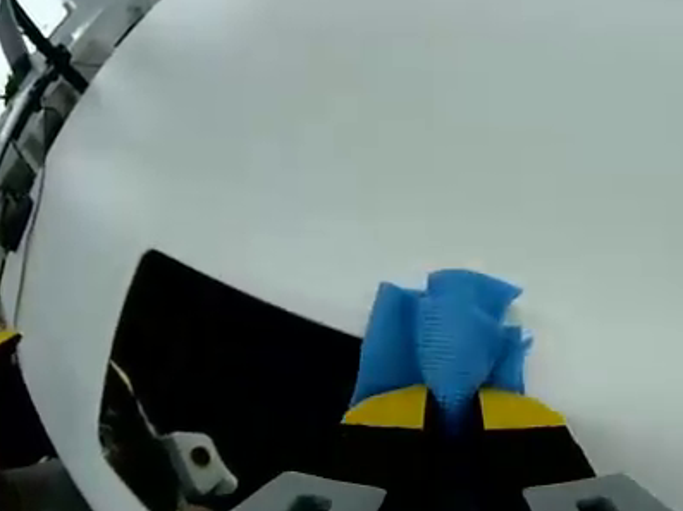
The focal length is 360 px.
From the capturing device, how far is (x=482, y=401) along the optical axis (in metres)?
0.092

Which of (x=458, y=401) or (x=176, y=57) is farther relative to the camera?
(x=176, y=57)

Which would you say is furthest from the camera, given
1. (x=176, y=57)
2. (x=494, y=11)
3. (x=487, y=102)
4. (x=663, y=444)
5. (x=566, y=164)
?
(x=176, y=57)

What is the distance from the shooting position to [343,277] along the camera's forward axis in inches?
6.68

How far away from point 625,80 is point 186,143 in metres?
0.315

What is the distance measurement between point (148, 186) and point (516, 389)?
0.293 metres

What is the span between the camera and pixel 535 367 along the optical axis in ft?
0.402

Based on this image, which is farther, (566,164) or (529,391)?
(566,164)

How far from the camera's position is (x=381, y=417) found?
0.291ft

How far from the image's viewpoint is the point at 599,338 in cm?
11.5

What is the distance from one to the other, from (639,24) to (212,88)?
0.349m

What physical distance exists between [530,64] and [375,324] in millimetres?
173

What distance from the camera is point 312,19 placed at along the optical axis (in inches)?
10.71

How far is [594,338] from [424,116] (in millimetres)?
142

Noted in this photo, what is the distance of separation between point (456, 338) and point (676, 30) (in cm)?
27.2

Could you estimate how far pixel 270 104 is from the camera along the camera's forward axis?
241 millimetres

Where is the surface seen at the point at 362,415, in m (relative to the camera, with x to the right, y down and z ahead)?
(0.004, 0.042, 0.090)

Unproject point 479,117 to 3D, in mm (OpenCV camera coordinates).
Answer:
(70, -73, 171)

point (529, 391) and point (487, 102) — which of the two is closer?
point (529, 391)

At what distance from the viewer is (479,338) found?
0.104 meters

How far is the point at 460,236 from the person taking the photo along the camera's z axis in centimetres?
15.4

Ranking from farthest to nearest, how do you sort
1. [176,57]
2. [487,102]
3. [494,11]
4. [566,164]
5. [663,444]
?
[176,57], [494,11], [487,102], [566,164], [663,444]

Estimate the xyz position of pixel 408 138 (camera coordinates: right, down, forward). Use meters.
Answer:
(0.034, -0.062, 0.183)
